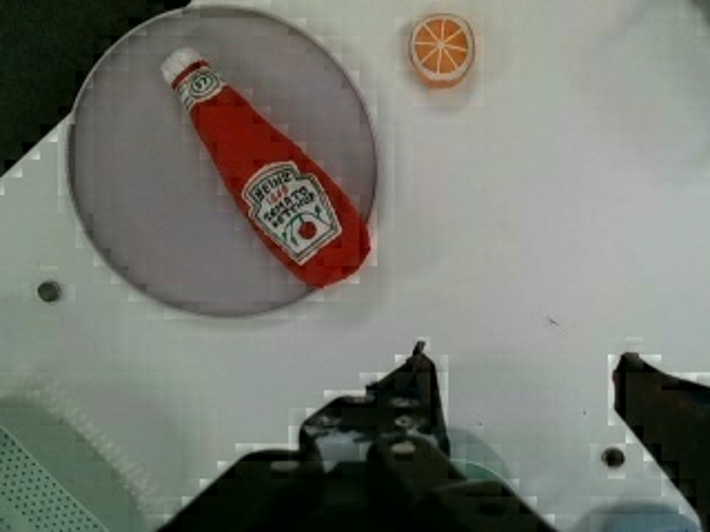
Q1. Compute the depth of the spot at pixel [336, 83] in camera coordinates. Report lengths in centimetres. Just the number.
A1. 56.8

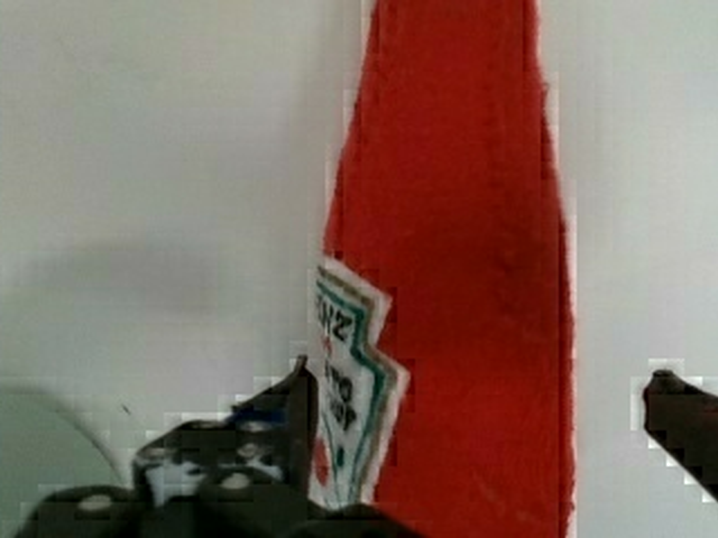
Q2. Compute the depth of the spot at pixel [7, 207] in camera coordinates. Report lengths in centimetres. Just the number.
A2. 19.6

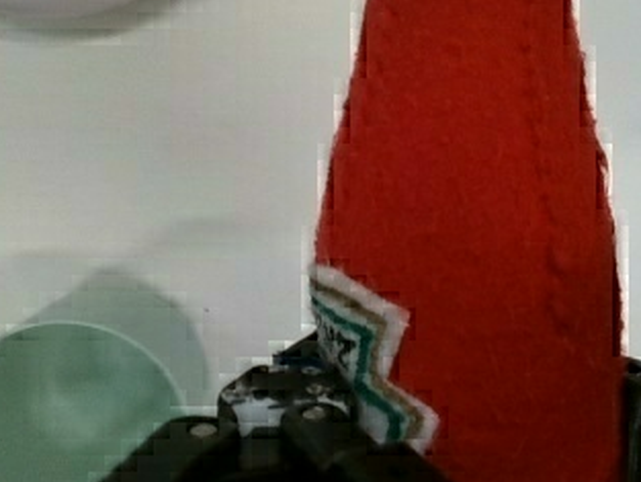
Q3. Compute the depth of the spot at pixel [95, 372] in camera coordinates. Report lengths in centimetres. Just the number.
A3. 35.7

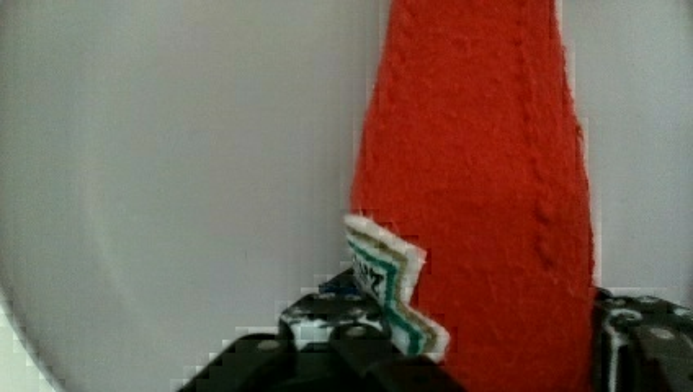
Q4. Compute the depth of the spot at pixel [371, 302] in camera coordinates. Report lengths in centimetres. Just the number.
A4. 12.9

